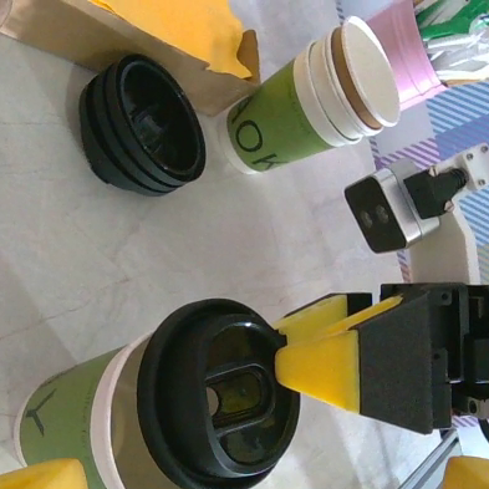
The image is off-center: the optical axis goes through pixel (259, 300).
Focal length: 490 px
Give me the signed offset of the paper cup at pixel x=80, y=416 from the camera along each of the axes x right, y down, z forward, in millimetres.
[-74, 48, 202]
What move, in millimetres along the camera axes (x right, y down, z forward), would bring the gripper's fingertips exactly to the black lid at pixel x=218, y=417?
[-18, 13, 109]
